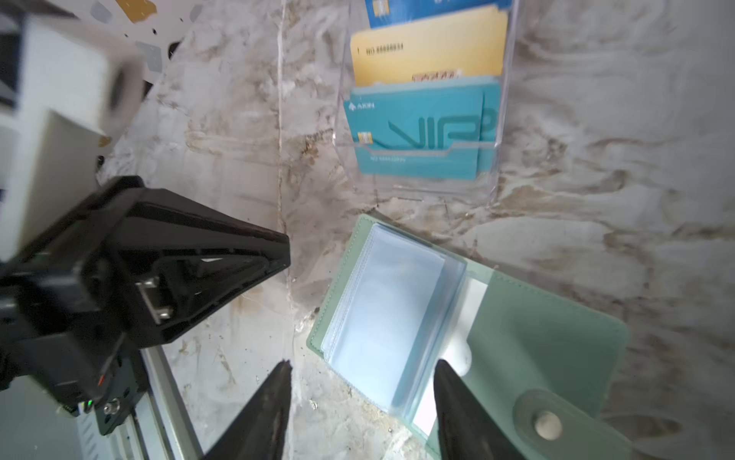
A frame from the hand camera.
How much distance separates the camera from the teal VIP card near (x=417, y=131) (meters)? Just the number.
0.164
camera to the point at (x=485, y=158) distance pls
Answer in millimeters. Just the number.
150
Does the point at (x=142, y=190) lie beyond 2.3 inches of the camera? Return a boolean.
true
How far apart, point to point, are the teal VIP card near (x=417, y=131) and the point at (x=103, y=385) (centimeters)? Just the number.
38.8
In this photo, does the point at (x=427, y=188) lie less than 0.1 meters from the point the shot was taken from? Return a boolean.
false
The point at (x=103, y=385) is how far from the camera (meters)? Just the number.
0.271
